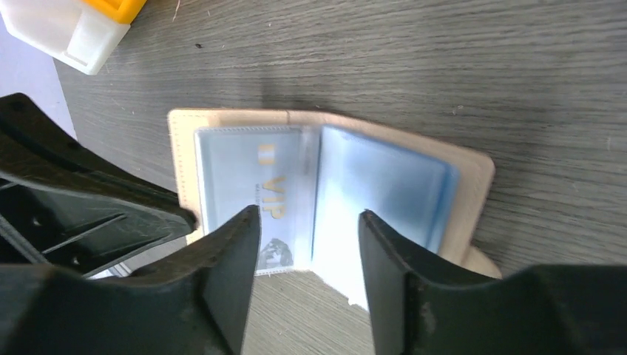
Relative to the TCP, is the beige cover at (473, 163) off to the right?
[A] No
[B] Yes

B

What is the distance between the camera and the beige cover?
[A] 7.8 cm
[B] 12.5 cm

B

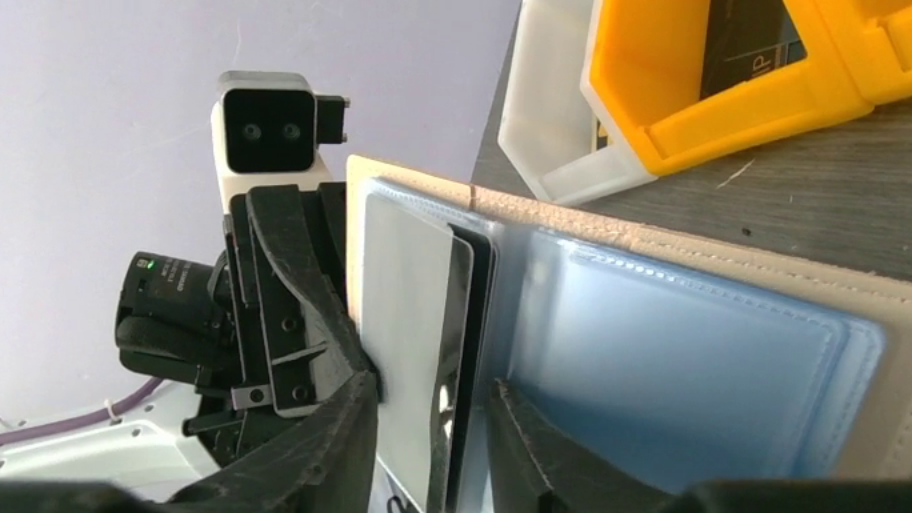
Relative to the TCP, is the black VIP card at (756, 45) off to the right?
[A] No
[B] Yes

B

What is the distance between the camera and the black VIP card at (756, 45)?
[A] 53.6 cm
[B] 28.7 cm

B

